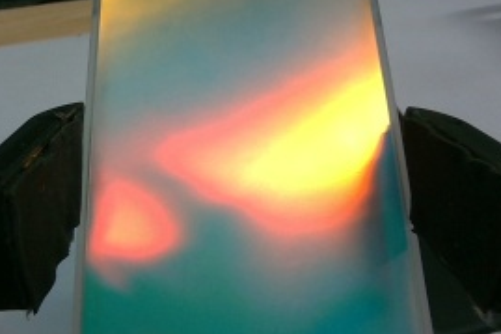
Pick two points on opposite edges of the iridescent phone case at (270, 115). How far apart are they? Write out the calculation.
Physical size ≈ 6.5 cm
Opposite edges: (88, 115), (395, 115)
Size in the image = 395 - 88 = 307 px
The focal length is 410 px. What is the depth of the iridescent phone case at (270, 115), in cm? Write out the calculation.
Distance = focal length · physical size / size in the image = 410 · 6.5 / 307 = 8.7 cm
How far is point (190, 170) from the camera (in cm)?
8.3
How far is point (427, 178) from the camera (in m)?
0.081
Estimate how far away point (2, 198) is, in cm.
6.4
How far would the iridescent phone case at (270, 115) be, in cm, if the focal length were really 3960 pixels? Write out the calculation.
Distance = focal length · physical size / size in the image = 3960 · 6.5 / 307 = 83.8 cm
